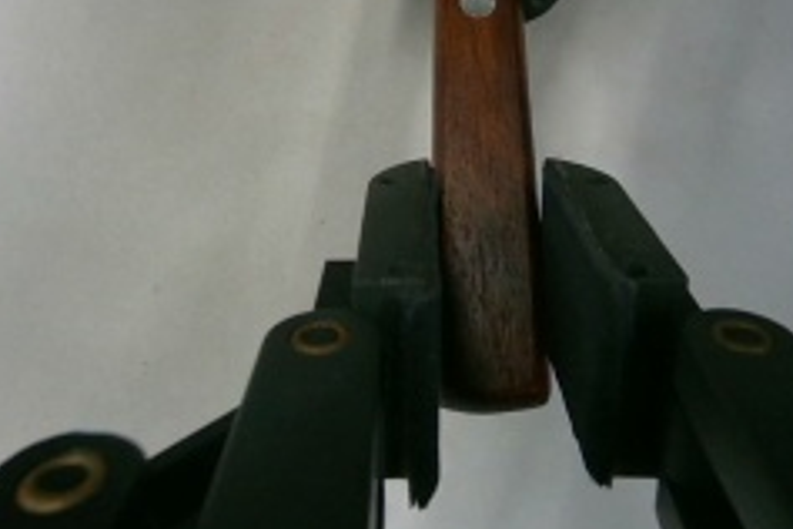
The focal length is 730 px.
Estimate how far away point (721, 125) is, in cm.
15.0
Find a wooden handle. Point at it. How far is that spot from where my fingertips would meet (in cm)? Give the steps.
Where the fingertips would meet: pixel (489, 219), depth ≈ 11.4 cm
Wooden handle: pixel (493, 366), depth ≈ 8.6 cm
Ahead = object depth - fingertip depth = 8.6 - 11.4 = -2.8 cm
Right of the fingertips ≈ -0.2 cm
Down from the fingertips ≈ 1.6 cm
Total distance = √(ahead² + right² + down²) = √((-2.8)² + (-0.2)² + 1.6²) = 3.2 cm
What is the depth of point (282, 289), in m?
0.147
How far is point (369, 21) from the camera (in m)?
0.153
